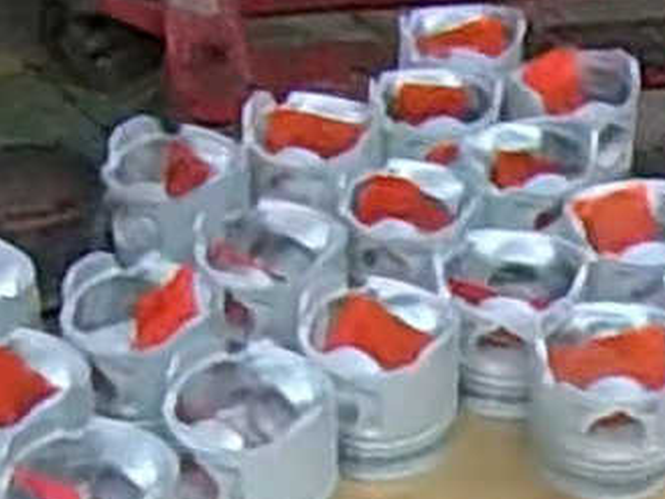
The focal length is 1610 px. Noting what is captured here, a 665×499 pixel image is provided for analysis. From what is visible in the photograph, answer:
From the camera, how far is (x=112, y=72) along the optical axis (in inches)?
114.58

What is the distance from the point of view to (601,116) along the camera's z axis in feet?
3.654

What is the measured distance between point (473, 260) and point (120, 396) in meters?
0.235

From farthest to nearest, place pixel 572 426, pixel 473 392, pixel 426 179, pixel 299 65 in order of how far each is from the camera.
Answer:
pixel 299 65
pixel 426 179
pixel 473 392
pixel 572 426

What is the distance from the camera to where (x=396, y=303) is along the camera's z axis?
3.206 ft

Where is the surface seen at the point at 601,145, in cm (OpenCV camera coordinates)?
(18.7, -7.3, 111.4)

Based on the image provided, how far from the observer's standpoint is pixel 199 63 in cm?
271.7

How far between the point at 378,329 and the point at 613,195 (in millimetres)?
189

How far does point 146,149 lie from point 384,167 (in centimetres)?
16.0

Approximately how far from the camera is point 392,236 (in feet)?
3.405

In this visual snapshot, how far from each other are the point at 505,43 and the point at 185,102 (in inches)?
63.84

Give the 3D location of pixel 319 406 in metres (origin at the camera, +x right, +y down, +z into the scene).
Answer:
(-0.007, 0.087, 0.895)

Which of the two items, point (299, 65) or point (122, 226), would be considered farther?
point (299, 65)

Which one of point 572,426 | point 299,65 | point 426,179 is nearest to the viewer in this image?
point 572,426

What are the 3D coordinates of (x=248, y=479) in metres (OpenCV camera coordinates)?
(-0.045, 0.125, 0.880)

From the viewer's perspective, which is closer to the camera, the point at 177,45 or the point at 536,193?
the point at 536,193

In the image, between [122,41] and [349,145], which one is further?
[122,41]

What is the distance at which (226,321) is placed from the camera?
3.153 ft

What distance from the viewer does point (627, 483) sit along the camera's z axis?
89.8cm

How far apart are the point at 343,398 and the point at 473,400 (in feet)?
0.397

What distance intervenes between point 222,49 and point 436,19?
1.501 metres

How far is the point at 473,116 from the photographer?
1.160 m

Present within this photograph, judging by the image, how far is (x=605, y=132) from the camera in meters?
1.118
